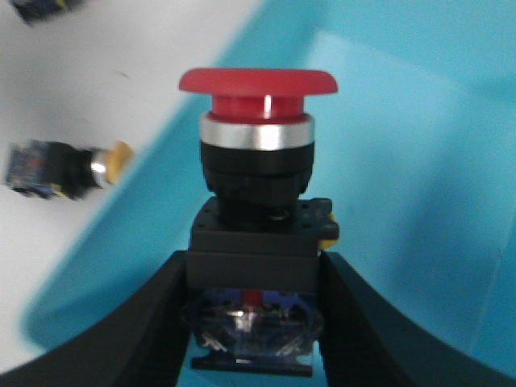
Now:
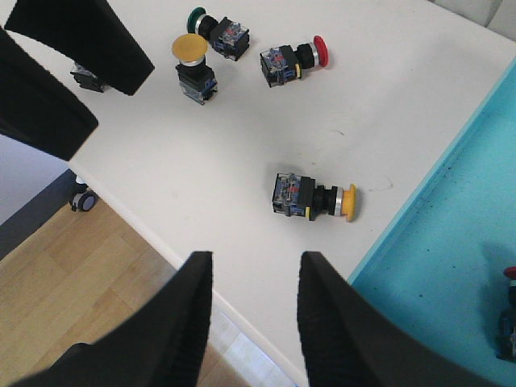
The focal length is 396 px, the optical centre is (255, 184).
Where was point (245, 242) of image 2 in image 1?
out of view
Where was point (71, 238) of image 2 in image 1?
out of view
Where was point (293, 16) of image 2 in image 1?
out of view
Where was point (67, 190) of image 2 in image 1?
out of view
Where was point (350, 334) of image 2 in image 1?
on the gripper
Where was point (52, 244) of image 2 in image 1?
out of view
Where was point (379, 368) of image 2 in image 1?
on the gripper
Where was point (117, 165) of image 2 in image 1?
out of view
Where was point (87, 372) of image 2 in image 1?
on the gripper
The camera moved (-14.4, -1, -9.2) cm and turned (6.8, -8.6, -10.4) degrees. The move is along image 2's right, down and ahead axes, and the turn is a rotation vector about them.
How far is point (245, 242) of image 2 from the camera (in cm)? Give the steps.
In image 1: out of view, so can't triangulate
Depth: about 40.2 cm
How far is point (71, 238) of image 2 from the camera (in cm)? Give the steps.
In image 1: out of view, so can't triangulate
Depth: about 118.2 cm
